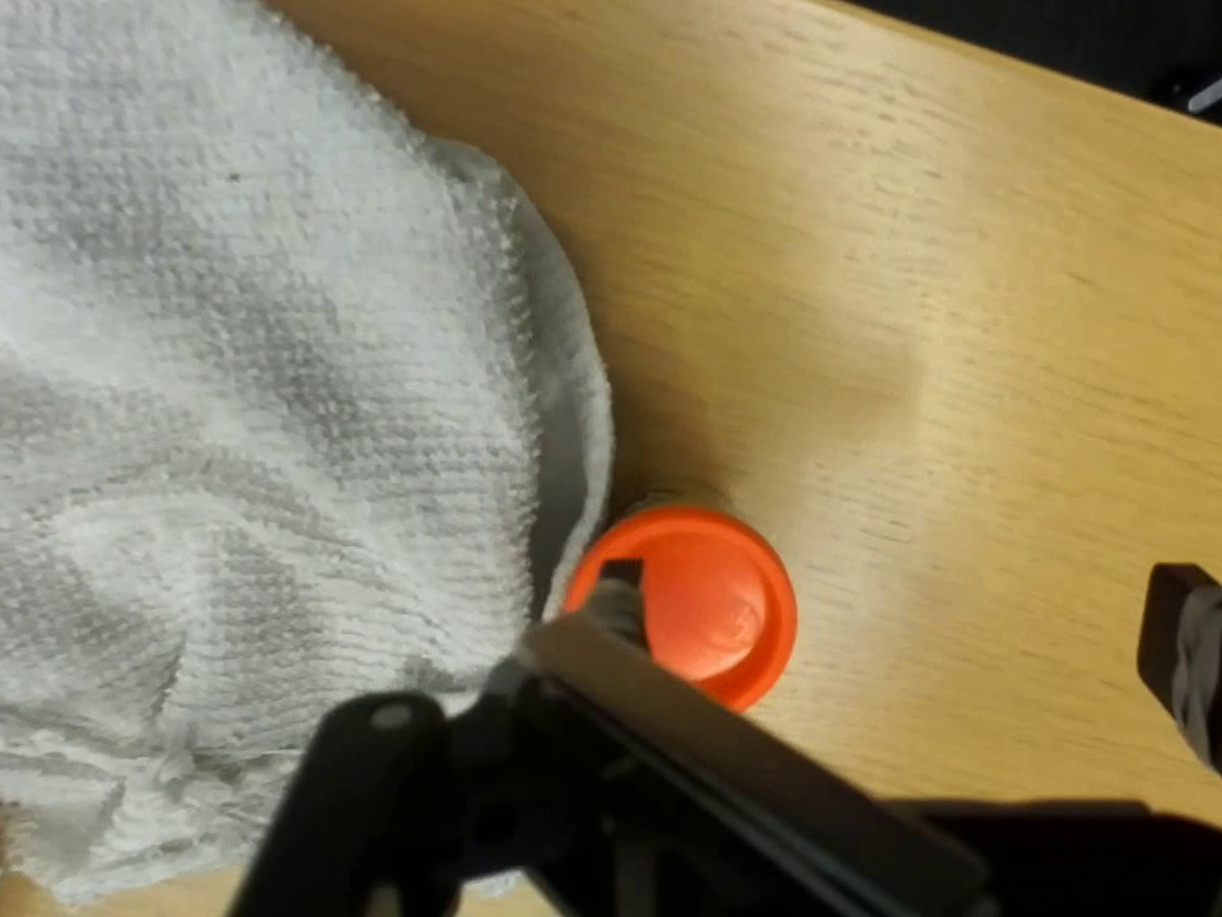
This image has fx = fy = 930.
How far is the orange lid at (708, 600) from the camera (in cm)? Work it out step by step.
True size ~ 4.8 cm
Endpoints: (600, 539), (792, 647)
Size in pixels = sqrt((792 - 600)**2 + (647 - 539)**2) = 220 px
Distance = focal length * true size / size in pixels = 930 * 4.8 / 220 = 20.3 cm
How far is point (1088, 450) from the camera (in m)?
0.259
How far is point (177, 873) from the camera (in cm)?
26.7
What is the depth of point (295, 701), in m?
0.258
